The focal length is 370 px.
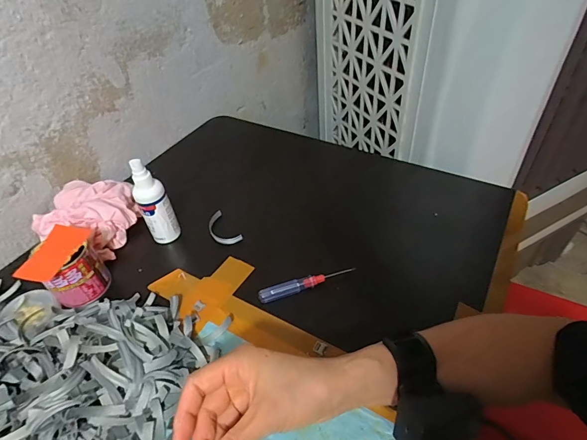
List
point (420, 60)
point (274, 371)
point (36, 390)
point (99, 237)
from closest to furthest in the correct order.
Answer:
point (274, 371)
point (36, 390)
point (99, 237)
point (420, 60)

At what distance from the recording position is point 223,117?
0.78 meters

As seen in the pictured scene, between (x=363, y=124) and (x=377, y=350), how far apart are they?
65.8 centimetres

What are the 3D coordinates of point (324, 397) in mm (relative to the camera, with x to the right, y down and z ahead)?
(24, 137, 286)

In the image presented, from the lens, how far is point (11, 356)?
1.307 feet

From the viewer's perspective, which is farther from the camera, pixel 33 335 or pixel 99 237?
pixel 99 237

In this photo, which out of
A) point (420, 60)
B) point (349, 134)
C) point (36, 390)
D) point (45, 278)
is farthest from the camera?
point (349, 134)

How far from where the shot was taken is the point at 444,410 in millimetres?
292

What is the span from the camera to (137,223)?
21.38 inches

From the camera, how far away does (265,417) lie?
0.27 meters

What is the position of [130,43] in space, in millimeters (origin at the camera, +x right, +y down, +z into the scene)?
(-257, -278, 585)

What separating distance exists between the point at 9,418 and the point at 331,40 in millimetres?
857

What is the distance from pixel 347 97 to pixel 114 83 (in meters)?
0.52

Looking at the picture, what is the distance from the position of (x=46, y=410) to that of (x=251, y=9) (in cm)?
77.8

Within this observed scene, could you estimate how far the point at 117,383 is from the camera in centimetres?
37.0

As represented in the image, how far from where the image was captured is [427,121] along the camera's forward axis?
27.18 inches

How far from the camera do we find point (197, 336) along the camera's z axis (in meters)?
0.42

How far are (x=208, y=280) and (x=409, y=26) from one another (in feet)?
1.73

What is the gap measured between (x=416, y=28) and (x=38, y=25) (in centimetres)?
55.0

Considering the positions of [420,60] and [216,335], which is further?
[420,60]

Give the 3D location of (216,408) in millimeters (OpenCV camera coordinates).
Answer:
(-62, 152, 298)

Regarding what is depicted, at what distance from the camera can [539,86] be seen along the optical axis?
54.5 centimetres

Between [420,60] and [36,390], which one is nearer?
[36,390]
